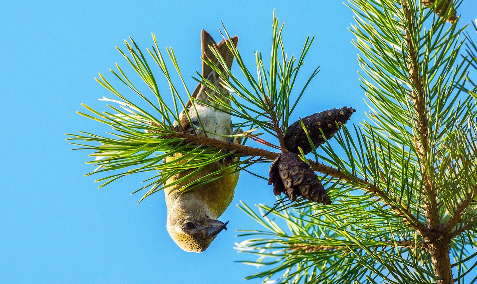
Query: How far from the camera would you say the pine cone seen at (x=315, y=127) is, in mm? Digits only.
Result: 454
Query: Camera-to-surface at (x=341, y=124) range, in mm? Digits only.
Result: 456
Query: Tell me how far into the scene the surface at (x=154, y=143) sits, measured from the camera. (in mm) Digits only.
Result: 461
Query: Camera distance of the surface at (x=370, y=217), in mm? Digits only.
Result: 498
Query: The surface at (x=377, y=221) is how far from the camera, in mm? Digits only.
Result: 505
